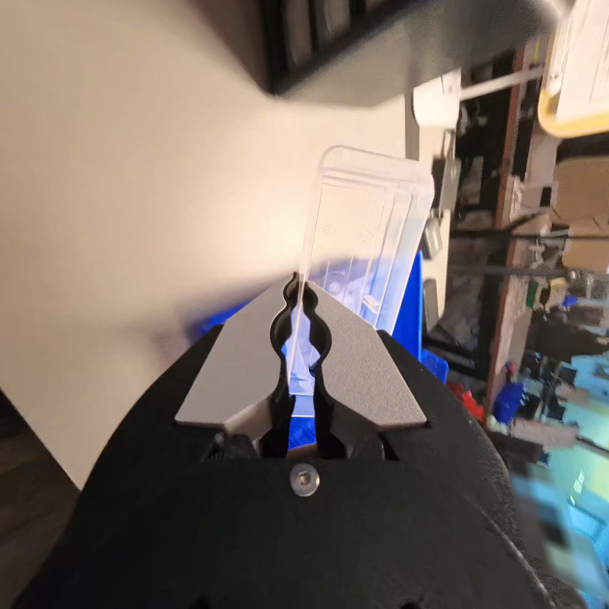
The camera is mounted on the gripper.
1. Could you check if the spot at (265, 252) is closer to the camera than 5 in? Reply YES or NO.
NO.
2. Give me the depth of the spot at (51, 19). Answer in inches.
6.9 in.
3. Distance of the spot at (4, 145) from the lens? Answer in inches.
6.9 in.
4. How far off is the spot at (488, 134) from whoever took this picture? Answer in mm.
1360 mm.
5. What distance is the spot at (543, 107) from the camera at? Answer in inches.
15.7 in.
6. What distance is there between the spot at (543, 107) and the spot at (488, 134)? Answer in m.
1.284 m.
